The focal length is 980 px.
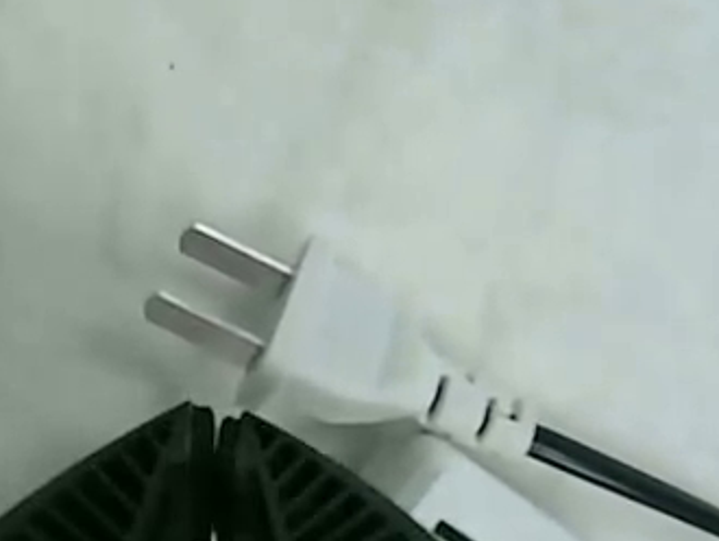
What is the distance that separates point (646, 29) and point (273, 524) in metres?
0.094

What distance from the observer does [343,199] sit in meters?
0.146

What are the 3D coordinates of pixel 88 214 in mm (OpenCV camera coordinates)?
(-39, -8, 140)

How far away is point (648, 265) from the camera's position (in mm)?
152

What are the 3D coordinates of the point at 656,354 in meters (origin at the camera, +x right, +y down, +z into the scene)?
(0.044, 0.013, 0.152)

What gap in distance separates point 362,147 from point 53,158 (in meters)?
0.045

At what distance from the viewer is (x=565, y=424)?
0.150m

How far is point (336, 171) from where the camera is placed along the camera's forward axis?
14.6 centimetres

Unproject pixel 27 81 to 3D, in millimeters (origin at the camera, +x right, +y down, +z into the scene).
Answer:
(-48, -27, 139)

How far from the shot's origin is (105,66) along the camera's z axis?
14.1 centimetres

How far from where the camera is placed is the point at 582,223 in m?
0.151

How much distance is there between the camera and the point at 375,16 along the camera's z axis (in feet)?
0.482

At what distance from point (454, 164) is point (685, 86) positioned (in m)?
0.037

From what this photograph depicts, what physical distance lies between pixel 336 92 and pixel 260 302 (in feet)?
0.107

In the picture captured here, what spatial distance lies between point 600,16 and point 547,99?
0.014 metres

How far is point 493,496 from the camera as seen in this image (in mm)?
131

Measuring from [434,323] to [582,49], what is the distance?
0.046 m

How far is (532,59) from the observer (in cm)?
15.0
